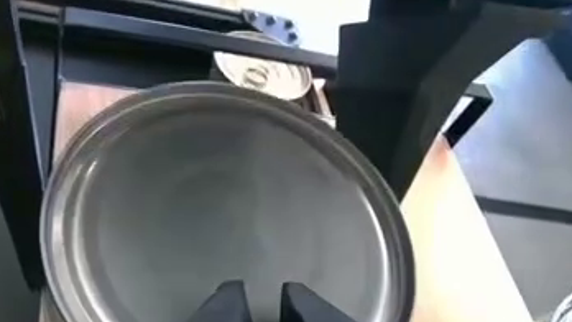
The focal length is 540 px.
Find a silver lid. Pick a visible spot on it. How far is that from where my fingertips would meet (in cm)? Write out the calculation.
Where the fingertips would meet: at (274, 314), depth ~ 10.9 cm
Silver lid: at (211, 188), depth ~ 12.2 cm
Ahead = object depth - fingertip depth = 12.2 - 10.9 = 1.3 cm
Right of the fingertips ~ -1.3 cm
Down from the fingertips ~ -2.7 cm
Total distance = sqrt(ahead**2 + right**2 + down**2) = sqrt(1.3**2 + (-1.3)**2 + (-2.7)**2) = 3.3 cm
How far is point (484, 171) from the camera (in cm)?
188.5
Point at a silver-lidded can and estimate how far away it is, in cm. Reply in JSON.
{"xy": [276, 78], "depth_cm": 43.9}
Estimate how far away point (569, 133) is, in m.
2.19
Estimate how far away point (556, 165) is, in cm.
203.3
